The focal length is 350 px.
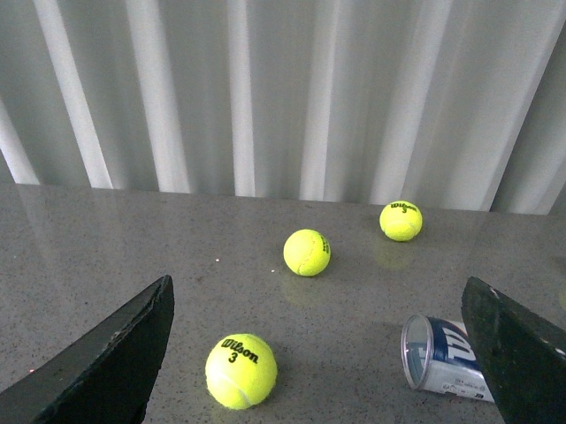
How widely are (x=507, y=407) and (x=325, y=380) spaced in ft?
1.046

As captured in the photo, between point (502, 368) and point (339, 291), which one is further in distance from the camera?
point (339, 291)

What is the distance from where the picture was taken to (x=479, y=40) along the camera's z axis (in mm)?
554

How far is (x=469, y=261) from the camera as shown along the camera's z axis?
1.879 ft

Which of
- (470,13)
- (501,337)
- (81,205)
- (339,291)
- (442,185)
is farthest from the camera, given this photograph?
(442,185)

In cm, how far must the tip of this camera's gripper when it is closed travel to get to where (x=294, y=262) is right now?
39.1

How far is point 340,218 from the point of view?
2.192 ft

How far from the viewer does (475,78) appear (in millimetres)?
587

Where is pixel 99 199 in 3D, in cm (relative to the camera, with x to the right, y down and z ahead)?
(-35.2, -3.4, 67.4)

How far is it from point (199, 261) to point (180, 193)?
8.99 inches

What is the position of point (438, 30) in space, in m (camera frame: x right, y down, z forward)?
(0.239, -0.287, 0.536)

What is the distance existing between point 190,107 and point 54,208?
0.308 m

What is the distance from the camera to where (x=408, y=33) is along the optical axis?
0.549 m

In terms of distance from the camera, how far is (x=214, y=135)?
667 millimetres

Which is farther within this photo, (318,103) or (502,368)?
(318,103)

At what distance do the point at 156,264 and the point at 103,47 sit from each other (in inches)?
14.75

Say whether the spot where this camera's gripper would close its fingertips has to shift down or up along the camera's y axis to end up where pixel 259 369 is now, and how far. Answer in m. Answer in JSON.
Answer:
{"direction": "down", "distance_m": 0.119}

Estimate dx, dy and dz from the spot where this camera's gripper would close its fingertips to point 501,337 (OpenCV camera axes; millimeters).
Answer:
(43, 7, -19)

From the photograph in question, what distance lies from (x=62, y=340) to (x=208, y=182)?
1.325 feet

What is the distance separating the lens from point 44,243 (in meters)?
0.545

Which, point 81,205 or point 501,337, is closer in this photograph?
point 501,337

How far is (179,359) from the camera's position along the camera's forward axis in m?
0.384

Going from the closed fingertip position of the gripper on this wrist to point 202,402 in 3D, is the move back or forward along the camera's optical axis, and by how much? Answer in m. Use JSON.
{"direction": "forward", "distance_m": 0.242}

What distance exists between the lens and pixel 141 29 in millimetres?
541

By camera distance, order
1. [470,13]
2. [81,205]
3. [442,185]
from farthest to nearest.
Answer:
1. [442,185]
2. [81,205]
3. [470,13]

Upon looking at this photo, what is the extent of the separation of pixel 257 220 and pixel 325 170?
0.521ft

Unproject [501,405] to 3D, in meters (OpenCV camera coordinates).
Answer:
(0.053, 0.045, 0.084)
